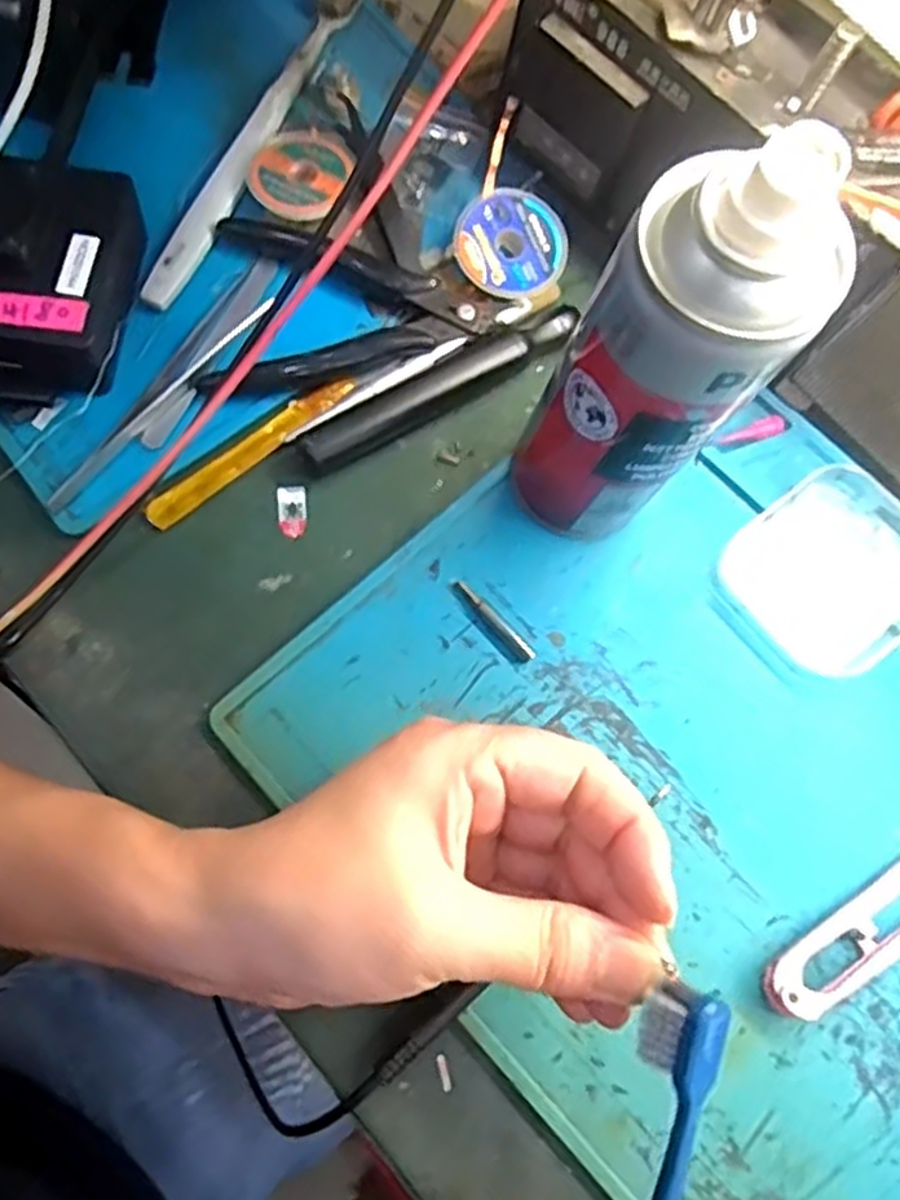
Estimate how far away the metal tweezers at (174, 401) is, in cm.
32.3
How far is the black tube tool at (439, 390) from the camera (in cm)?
32.4
